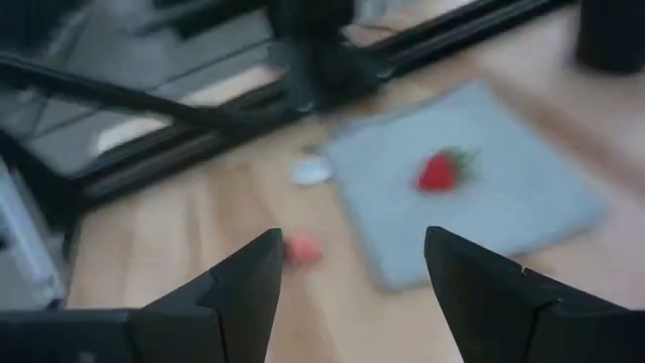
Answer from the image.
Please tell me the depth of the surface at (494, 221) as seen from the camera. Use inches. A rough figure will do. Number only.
10
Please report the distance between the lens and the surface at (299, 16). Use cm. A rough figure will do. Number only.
35
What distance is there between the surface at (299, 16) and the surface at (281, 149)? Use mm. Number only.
144
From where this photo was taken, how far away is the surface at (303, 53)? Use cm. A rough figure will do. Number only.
38
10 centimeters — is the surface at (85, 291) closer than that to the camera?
No.
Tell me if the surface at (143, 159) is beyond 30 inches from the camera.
No.
